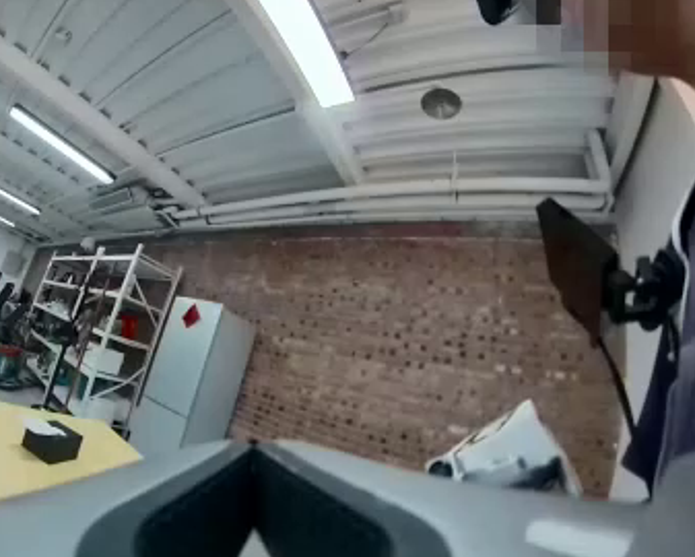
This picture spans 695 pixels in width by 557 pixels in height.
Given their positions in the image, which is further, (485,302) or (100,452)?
(485,302)

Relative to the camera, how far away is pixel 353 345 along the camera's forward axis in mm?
2277

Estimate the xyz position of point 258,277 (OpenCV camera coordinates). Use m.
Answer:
(-0.803, -0.011, 2.792)

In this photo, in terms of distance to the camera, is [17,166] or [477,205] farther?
[17,166]

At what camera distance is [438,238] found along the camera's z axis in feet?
7.923

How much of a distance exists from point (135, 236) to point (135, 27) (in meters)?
3.313

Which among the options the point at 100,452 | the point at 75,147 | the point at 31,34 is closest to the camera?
the point at 100,452

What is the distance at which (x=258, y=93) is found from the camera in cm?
196.2

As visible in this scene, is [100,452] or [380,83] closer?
[100,452]

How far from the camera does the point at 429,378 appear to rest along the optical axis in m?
2.041

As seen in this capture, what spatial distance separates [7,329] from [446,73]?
511.7cm

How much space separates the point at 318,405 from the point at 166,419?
1.096 m

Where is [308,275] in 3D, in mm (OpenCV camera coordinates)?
(-322, -27, 2631)

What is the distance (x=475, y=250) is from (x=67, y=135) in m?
4.047

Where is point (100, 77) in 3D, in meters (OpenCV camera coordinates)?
(-1.810, -1.665, 1.685)

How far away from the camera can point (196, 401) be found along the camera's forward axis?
1840 millimetres

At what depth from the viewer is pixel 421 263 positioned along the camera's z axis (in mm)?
2378

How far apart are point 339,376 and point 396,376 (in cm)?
40.4

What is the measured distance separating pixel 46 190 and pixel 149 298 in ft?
10.204

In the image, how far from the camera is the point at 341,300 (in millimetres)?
2449

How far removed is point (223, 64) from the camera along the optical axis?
5.657 ft

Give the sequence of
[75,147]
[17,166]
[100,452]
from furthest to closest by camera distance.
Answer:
[17,166]
[75,147]
[100,452]

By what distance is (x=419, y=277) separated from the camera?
2.337 meters
